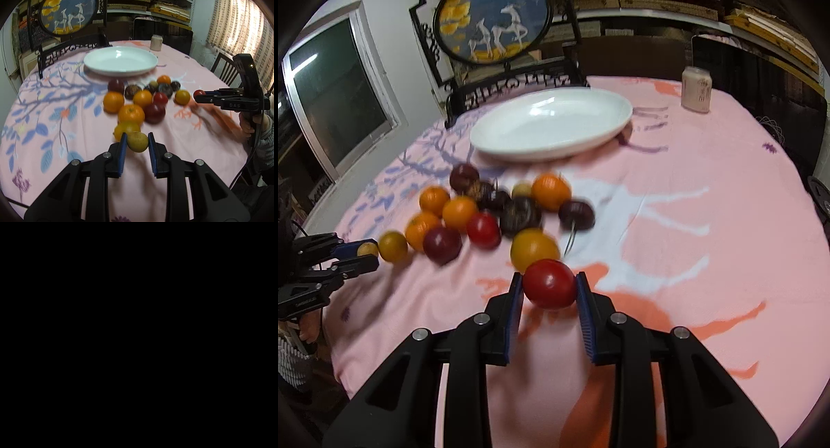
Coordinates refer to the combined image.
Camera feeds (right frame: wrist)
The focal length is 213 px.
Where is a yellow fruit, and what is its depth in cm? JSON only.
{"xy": [531, 248], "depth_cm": 14.4}
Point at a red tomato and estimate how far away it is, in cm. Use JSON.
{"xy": [549, 283], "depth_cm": 10.7}
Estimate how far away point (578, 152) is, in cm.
26.0
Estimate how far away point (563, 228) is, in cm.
18.7
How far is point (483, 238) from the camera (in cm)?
17.7
